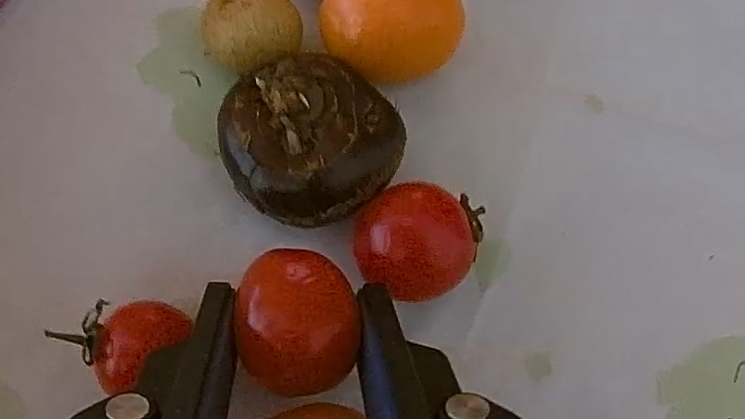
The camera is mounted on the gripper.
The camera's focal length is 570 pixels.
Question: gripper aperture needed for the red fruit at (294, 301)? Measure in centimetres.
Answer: 2.3 cm

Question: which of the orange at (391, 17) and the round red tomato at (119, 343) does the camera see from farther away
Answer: the orange

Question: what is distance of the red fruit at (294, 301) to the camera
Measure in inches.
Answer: 4.0 in

